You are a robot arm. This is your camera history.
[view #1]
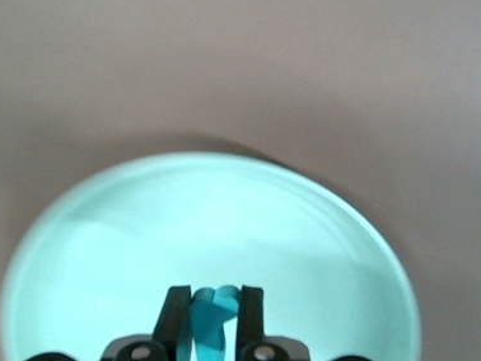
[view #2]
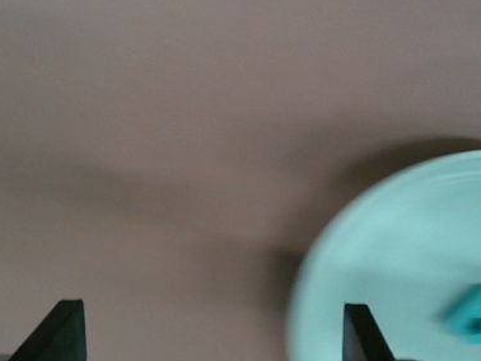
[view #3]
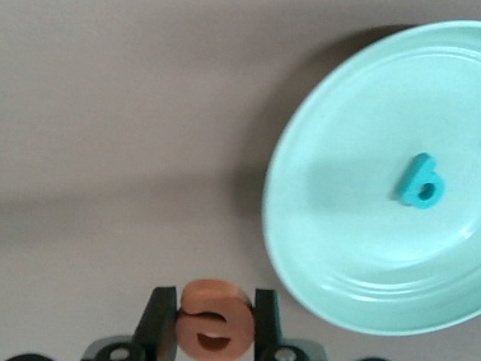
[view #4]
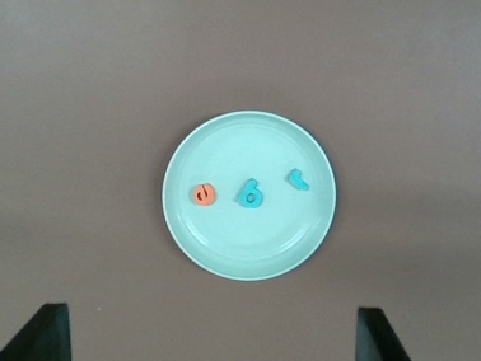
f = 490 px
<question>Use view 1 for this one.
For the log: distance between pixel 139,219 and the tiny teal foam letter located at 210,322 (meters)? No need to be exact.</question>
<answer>I'd say 0.10 m.</answer>
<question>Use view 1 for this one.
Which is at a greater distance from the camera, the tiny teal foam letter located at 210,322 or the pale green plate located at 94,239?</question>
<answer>the pale green plate</answer>
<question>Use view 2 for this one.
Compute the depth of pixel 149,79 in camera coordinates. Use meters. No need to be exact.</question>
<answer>It's about 0.26 m away.</answer>
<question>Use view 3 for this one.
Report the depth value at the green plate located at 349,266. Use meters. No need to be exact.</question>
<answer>Roughly 0.32 m from the viewpoint.</answer>
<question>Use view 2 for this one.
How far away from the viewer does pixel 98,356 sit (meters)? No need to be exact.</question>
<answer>0.32 m, roughly.</answer>
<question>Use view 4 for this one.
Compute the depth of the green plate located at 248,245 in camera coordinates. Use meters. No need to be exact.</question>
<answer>I'd estimate 0.60 m.</answer>
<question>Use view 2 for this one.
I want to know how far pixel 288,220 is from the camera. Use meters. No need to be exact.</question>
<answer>That's 0.27 m.</answer>
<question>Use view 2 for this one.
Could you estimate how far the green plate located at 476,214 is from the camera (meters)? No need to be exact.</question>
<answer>It's about 0.26 m away.</answer>
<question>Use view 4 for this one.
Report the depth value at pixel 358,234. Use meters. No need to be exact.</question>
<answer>About 0.60 m from the camera.</answer>
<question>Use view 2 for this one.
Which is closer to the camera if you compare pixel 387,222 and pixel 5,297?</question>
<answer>Pixel 387,222.</answer>
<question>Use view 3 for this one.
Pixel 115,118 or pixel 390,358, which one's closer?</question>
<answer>It's pixel 115,118.</answer>
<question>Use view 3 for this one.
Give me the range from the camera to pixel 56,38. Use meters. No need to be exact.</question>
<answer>0.24 m.</answer>
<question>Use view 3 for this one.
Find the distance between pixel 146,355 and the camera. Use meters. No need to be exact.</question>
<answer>I'd say 0.12 m.</answer>
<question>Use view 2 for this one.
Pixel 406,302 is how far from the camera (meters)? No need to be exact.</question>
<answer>Approximately 0.28 m.</answer>
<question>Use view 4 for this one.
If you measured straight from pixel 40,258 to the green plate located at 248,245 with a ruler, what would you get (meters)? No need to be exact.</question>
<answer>Approximately 0.25 m.</answer>
